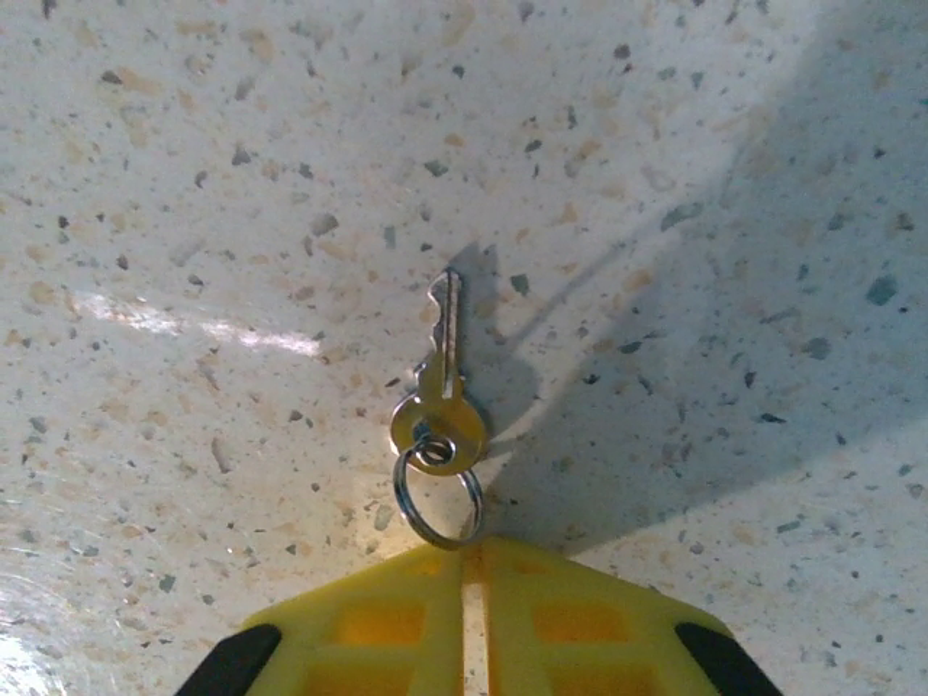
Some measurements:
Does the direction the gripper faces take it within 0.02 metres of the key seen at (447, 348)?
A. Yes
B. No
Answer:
B. No
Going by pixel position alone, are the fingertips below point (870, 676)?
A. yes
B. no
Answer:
B. no
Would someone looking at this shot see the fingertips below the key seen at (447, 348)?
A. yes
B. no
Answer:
A. yes
